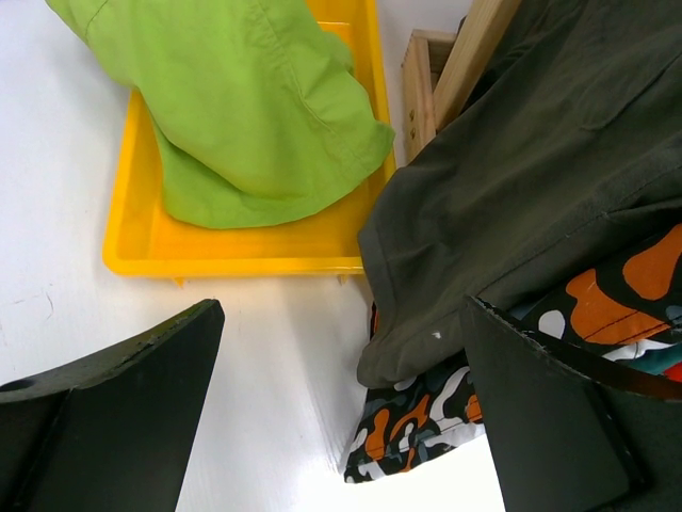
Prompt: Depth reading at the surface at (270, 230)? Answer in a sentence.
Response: The range from the camera to the surface at (270, 230) is 409 mm.

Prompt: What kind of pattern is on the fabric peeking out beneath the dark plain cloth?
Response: It has a camouflage-like pattern of orange, white and grey blotches on black.

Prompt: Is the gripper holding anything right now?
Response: No, its jaws are open with nothing held between them.

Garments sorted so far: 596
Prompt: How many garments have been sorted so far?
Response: 596 garments

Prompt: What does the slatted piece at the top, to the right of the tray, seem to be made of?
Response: Light-coloured wood

